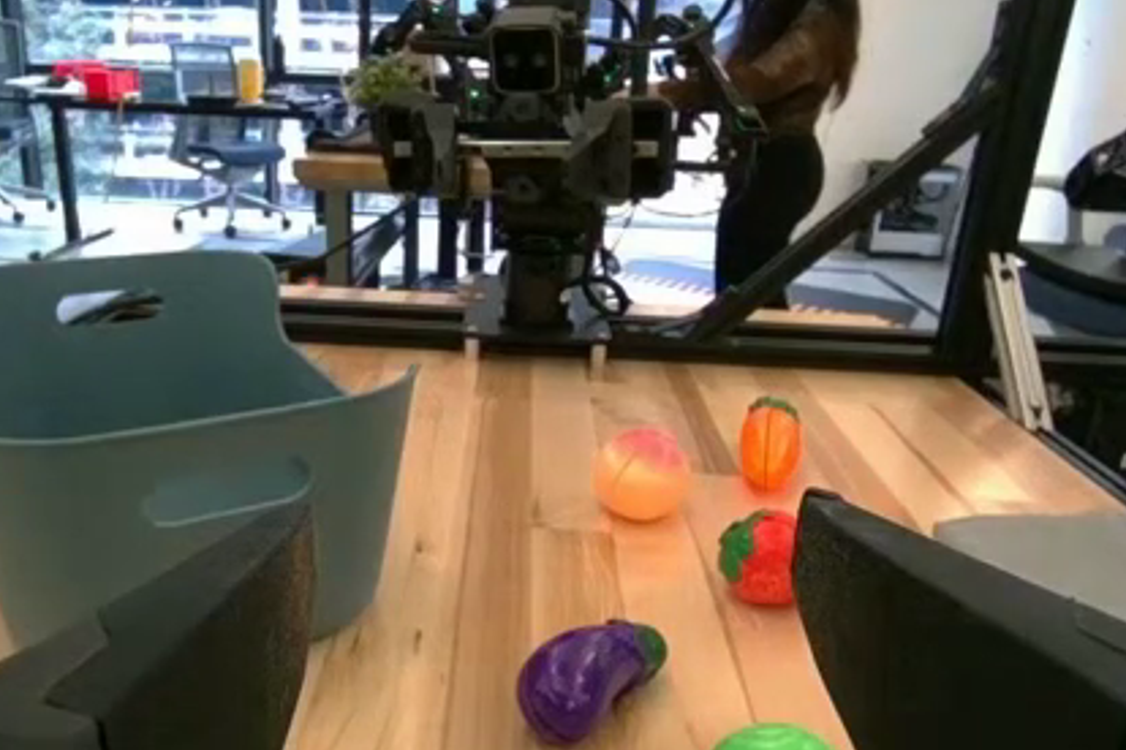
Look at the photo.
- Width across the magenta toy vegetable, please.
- About 32mm
